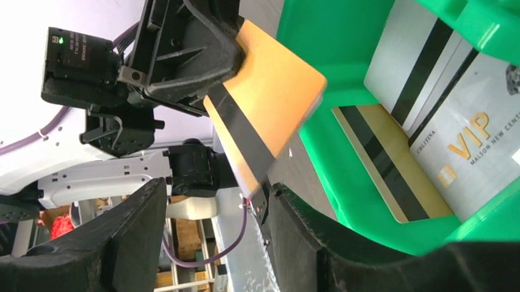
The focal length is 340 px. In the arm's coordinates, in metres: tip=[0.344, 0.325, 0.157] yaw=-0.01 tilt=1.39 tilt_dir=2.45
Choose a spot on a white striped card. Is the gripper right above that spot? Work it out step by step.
White striped card: pixel (418, 61)
Spot straight below the gripper: (445, 166)
Gap right in the picture ≈ -0.027 m
Gap up in the picture ≈ 0.054 m
Picture right, in the arm's axes = (cos(yaw), sin(yaw)) = (cos(-0.01), sin(-0.01)) = (1.000, -0.010)
Picture up, in the arm's axes = (-sin(yaw), cos(yaw)) = (0.010, 1.000)
Move = gap right · picture right + gap up · picture up = -0.027 · (1.000, -0.010) + 0.054 · (0.010, 1.000) = (-0.026, 0.054) m
Goal = tip + move = (0.344, 0.325) + (-0.026, 0.054) = (0.318, 0.379) m
Distance to move = √((-0.026)² + 0.054²) = 0.060 m
Lined up (within 0.02 m)? 0.060 ≥ 0.02, so no
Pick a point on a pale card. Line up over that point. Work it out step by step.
Pale card: pixel (481, 136)
Spot straight below the gripper: (445, 166)
Gap right in the picture ≈ 0.018 m
Gap up in the picture ≈ 0.019 m
Picture right, in the arm's axes = (cos(yaw), sin(yaw)) = (cos(-0.01), sin(-0.01)) = (1.000, -0.010)
Picture up, in the arm's axes = (-sin(yaw), cos(yaw)) = (0.010, 1.000)
Move = gap right · picture right + gap up · picture up = 0.018 · (1.000, -0.010) + 0.019 · (0.010, 1.000) = (0.018, 0.019) m
Goal = tip + move = (0.344, 0.325) + (0.018, 0.019) = (0.362, 0.344) m
Distance to move = √(0.018² + 0.019²) = 0.026 m
Lined up before the move (within 0.02 m)? 0.026 ≥ 0.02, so no
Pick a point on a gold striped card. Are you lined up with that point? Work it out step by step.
Gold striped card: pixel (386, 167)
Spot straight below the gripper: (445, 166)
Gap right in the picture ≈ -0.020 m
Gap up in the picture ≈ -0.005 m
Picture right, in the arm's axes = (cos(yaw), sin(yaw)) = (cos(-0.01), sin(-0.01)) = (1.000, -0.010)
Picture up, in the arm's axes = (-sin(yaw), cos(yaw)) = (0.010, 1.000)
Move = gap right · picture right + gap up · picture up = -0.020 · (1.000, -0.010) + (-0.005) · (0.010, 1.000) = (-0.020, -0.005) m
Goal = tip + move = (0.344, 0.325) + (-0.020, -0.005) = (0.324, 0.320) m
Distance to move = √((-0.020)² + (-0.005)²) = 0.021 m
Lined up (within 0.02 m)? 0.021 ≥ 0.02, so no
